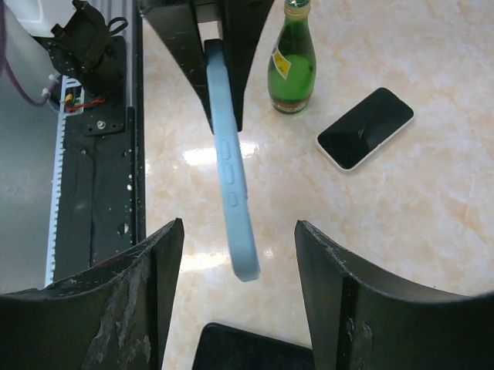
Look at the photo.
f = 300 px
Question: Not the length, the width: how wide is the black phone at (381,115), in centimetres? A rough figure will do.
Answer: Maybe 7 cm.

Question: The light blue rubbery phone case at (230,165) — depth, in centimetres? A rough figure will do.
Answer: It's 16 cm away.

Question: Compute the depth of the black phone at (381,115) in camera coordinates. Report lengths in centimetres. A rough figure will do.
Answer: It's 46 cm away.

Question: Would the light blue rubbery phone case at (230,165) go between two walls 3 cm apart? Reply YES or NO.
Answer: YES

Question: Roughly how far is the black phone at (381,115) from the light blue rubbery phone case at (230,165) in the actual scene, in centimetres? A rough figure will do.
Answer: I'd say 38 cm.

